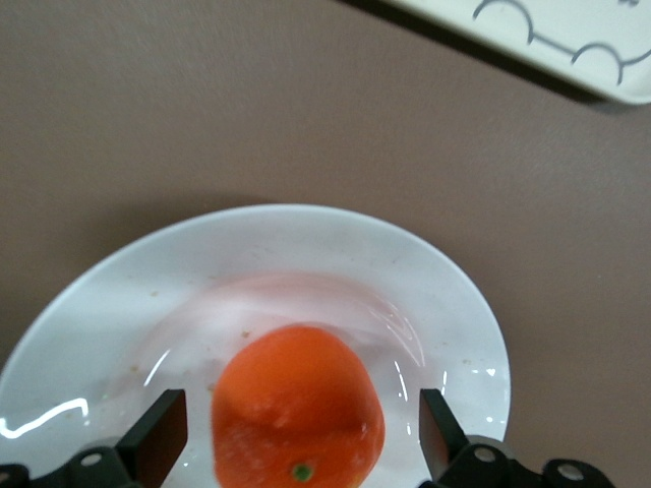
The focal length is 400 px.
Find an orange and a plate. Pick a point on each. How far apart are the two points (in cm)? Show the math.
Orange: pixel (299, 407), depth ≈ 14.6 cm
Plate: pixel (305, 244), depth ≈ 16.4 cm
Gap across the image ≈ 6.1 cm
Depth gap = 16.4 - 14.6 = 1.8 cm
Distance = sqrt(gap across the image^2 + depth gap^2) = sqrt(6.1^2 + 1.8^2) = 6.4 cm
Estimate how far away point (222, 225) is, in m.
0.15
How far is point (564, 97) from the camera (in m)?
0.20
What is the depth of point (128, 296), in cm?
15.4
